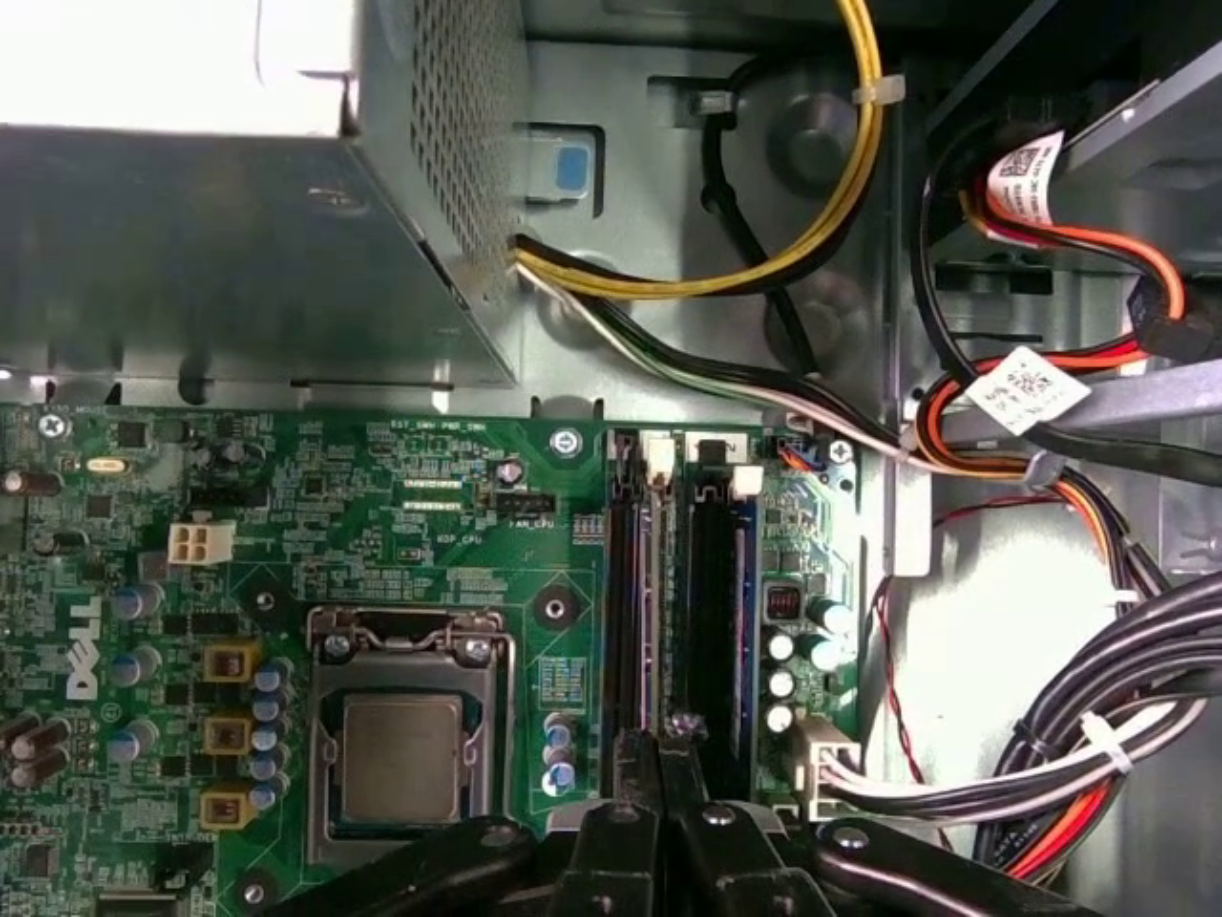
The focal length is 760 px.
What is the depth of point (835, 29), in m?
0.202
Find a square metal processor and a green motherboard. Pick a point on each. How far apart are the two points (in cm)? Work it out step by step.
Square metal processor: pixel (401, 774), depth ≈ 19.0 cm
Green motherboard: pixel (302, 640), depth ≈ 19.5 cm
Difference across the image ≈ 4.2 cm
Depth difference = 19.5 − 19.0 = 0.5 cm
Total distance = √(difference across the image² + depth difference²) = √(4.2² + 0.5²) = 4.2 cm
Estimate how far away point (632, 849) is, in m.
0.083
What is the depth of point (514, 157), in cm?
17.8
